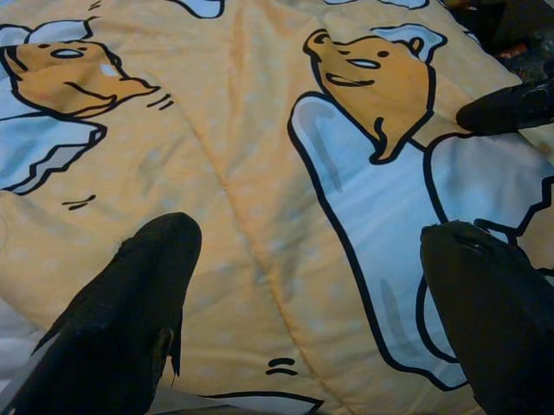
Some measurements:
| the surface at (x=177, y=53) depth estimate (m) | 0.423 |
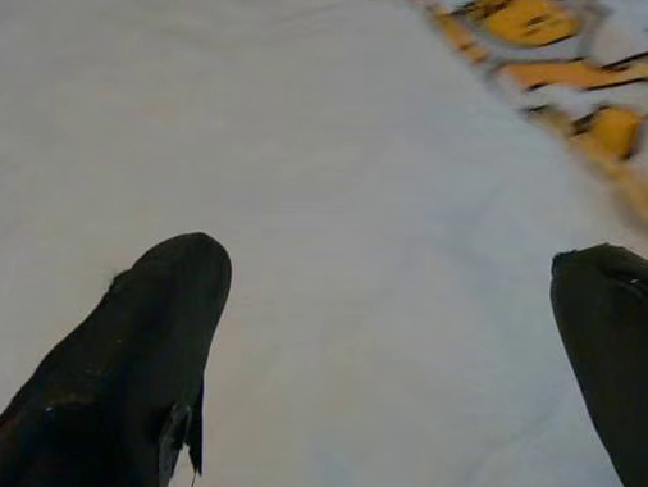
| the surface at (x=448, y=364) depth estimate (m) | 0.295 |
